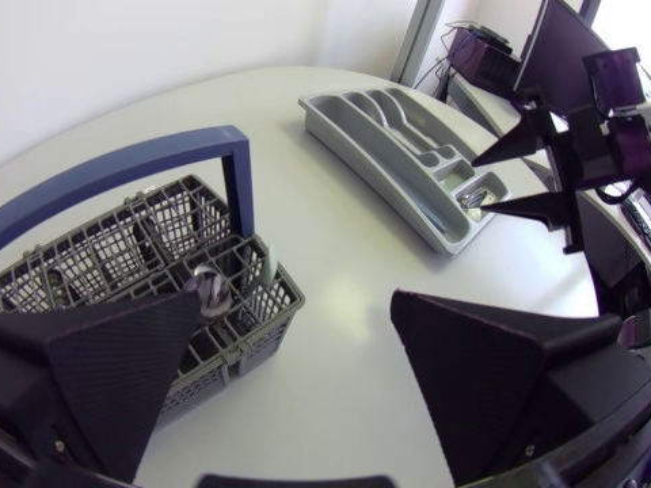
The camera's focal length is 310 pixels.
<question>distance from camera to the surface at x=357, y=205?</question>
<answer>around 44.0 centimetres</answer>
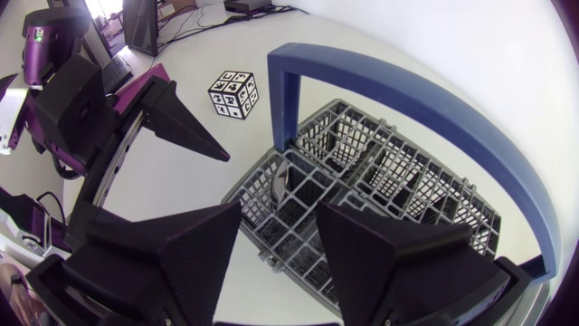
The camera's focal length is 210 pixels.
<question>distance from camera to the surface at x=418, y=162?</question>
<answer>around 15.2 centimetres</answer>
